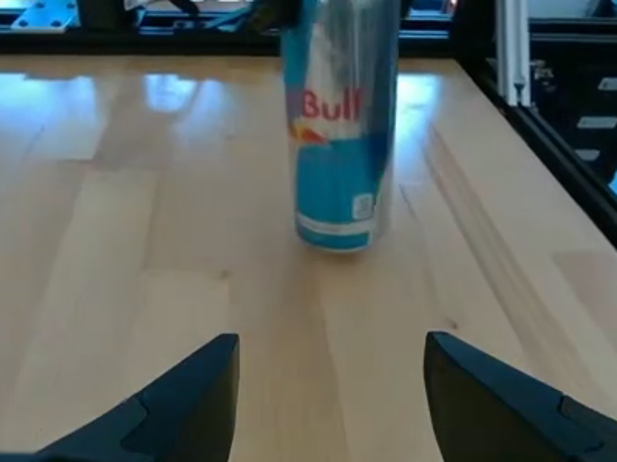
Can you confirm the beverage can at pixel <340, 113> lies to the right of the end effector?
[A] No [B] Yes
B
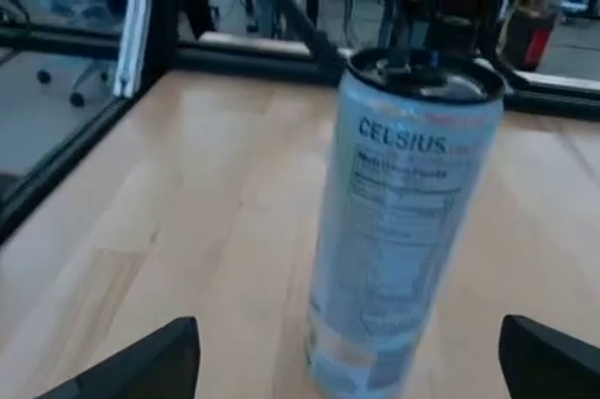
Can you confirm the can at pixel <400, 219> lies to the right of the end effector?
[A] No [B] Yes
B
